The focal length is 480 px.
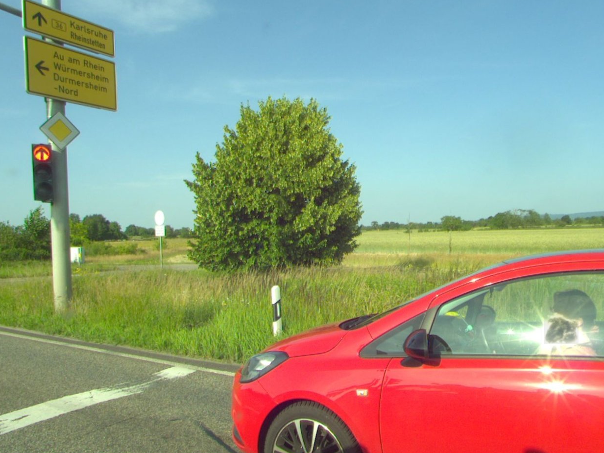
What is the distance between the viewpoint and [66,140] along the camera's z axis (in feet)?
34.3

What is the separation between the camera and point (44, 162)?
32.5 feet

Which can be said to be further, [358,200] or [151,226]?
[151,226]

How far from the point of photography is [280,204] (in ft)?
56.5

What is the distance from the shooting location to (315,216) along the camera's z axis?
17.4 metres

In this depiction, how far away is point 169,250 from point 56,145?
191 ft

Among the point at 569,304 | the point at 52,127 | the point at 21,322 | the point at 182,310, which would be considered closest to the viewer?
the point at 569,304

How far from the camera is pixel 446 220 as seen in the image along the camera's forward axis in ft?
130

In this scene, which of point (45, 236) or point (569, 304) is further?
point (45, 236)

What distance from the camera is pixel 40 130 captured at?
981 centimetres

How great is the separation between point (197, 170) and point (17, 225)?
18.6 m

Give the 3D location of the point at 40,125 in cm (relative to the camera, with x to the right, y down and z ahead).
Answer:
(-537, -200, 1007)

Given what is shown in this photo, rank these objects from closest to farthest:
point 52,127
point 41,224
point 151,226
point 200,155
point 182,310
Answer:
point 182,310 → point 52,127 → point 200,155 → point 151,226 → point 41,224

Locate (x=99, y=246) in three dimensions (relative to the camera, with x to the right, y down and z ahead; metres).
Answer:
(-27.01, 2.60, 64.45)

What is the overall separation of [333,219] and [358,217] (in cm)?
204

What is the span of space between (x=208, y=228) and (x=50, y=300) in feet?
24.6

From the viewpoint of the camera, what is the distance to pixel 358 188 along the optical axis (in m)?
19.4

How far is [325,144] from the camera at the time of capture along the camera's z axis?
18.6 meters

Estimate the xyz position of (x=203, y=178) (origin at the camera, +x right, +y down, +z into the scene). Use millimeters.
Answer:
(-3737, -1713, 18290)

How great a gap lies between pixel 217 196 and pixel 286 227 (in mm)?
2800

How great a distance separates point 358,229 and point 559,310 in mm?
16719

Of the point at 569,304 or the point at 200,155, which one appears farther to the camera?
the point at 200,155

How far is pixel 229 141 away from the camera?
17955 millimetres
